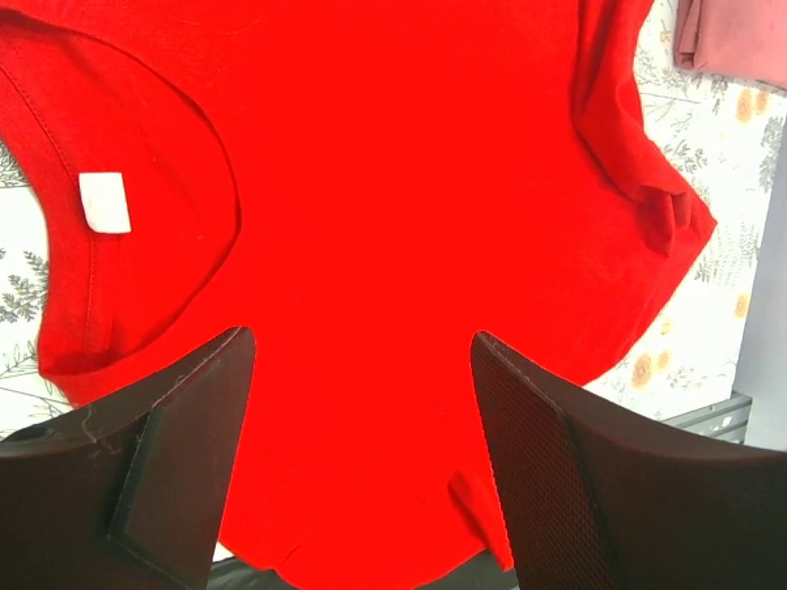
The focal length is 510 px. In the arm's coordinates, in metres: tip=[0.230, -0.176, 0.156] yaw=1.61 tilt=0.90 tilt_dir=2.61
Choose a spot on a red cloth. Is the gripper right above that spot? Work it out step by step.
Red cloth: at (388, 161)
Spot straight below the gripper: (211, 281)
Error right in the image ≈ 0.108 m
Error up in the image ≈ 0.063 m
Image right, in the arm's axes = (cos(yaw), sin(yaw)) = (cos(1.61), sin(1.61)) = (-0.039, 0.999)
Image up, in the arm's axes = (-sin(yaw), cos(yaw)) = (-0.999, -0.039)
Move = error right × image right + error up × image up = 0.108 × (-0.039, 0.999) + 0.063 × (-0.999, -0.039) = (-0.067, 0.105) m
New position = tip + move = (0.230, -0.176) + (-0.067, 0.105) = (0.163, -0.071) m
Distance to move = √((-0.067)² + 0.105²) = 0.125 m
Lined up (within 0.02 m)? 0.125 ≥ 0.02, so no
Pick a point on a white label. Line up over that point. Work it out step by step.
White label: at (101, 187)
Spot straight below the gripper: (211, 281)
Error right in the image ≈ -0.048 m
Error up in the image ≈ 0.046 m
Image right, in the arm's axes = (cos(yaw), sin(yaw)) = (cos(1.61), sin(1.61)) = (-0.039, 0.999)
Image up, in the arm's axes = (-sin(yaw), cos(yaw)) = (-0.999, -0.039)
Move = error right × image right + error up × image up = -0.048 × (-0.039, 0.999) + 0.046 × (-0.999, -0.039) = (-0.044, -0.050) m
New position = tip + move = (0.230, -0.176) + (-0.044, -0.050) = (0.186, -0.226) m
Distance to move = √((-0.044)² + (-0.050)²) = 0.067 m
Lined up already (within 0.02 m)? 0.067 ≥ 0.02, so no
